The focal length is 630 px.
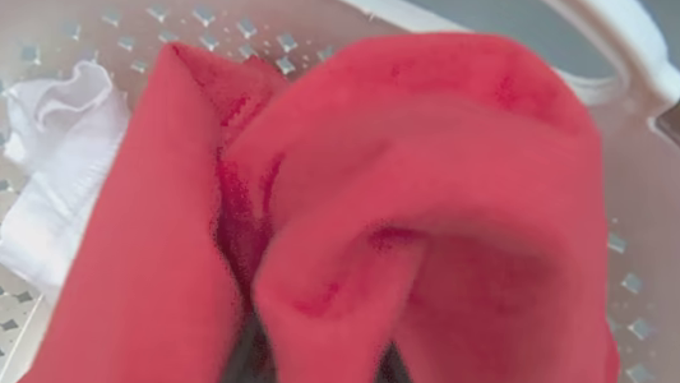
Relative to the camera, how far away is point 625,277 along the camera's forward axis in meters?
0.158

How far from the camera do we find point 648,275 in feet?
0.496

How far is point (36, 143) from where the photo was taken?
19.9cm

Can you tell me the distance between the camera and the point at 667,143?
131 millimetres

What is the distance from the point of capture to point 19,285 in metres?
0.239

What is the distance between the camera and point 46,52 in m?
0.182

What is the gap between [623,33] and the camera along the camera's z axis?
11.6cm

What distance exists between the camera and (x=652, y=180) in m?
0.140
